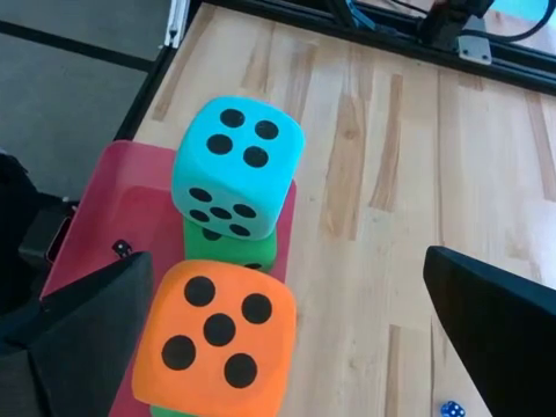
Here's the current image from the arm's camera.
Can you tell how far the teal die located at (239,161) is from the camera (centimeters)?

24.8 centimetres

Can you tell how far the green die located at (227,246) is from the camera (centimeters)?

30.4 centimetres

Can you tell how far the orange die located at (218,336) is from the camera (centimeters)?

19.5 centimetres

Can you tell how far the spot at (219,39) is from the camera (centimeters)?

52.9 centimetres

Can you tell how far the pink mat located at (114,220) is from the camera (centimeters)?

37.4 centimetres

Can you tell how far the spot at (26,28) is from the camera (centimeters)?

157.0 centimetres

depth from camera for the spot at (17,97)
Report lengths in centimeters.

138.9 centimetres

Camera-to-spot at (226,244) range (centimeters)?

30.4 centimetres

